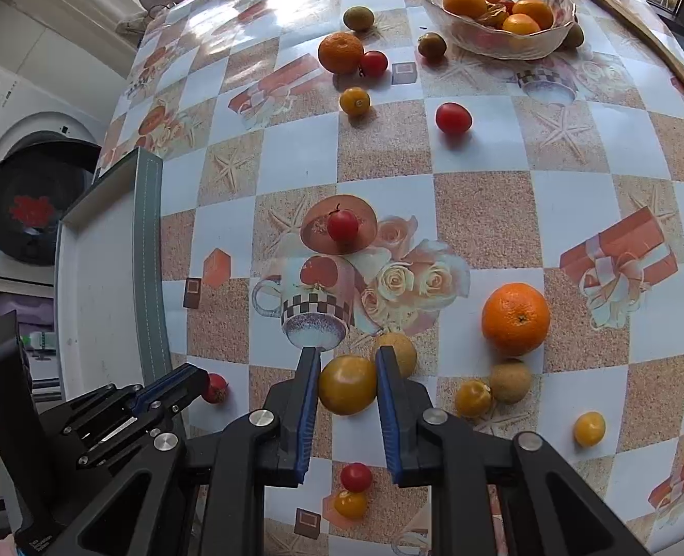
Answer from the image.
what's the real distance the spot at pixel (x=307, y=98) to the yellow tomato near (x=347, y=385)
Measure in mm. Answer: 229
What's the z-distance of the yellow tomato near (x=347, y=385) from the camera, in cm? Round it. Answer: 10
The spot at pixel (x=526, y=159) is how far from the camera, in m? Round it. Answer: 0.17
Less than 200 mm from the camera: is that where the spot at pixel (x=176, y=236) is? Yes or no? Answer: no
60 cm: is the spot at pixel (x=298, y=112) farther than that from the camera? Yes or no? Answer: no
